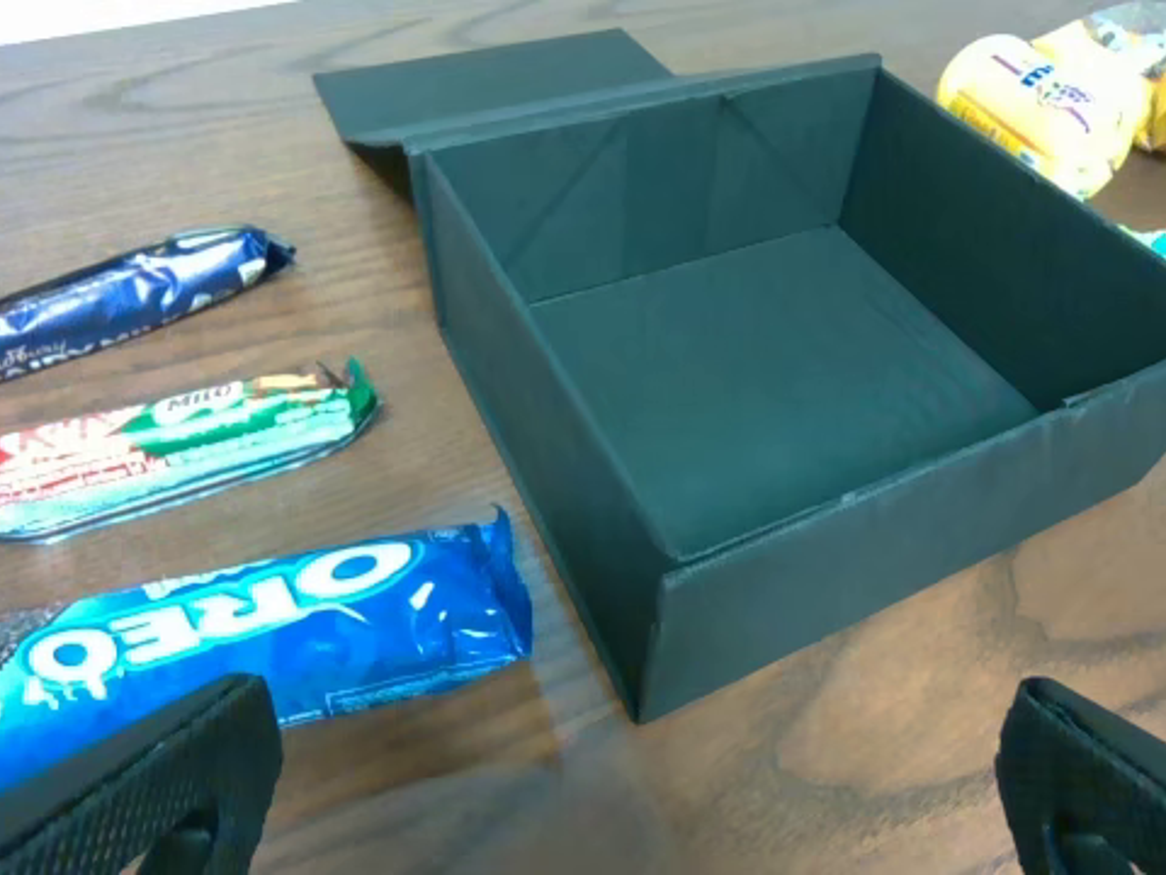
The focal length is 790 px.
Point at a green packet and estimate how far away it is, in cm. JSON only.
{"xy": [83, 472], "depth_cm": 23.7}
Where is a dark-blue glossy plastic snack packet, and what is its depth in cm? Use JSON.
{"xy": [100, 305], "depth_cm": 28.9}
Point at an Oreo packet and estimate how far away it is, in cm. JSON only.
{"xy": [370, 621], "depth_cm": 19.7}
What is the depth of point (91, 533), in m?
0.249
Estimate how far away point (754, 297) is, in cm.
33.9
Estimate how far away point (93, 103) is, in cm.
42.3
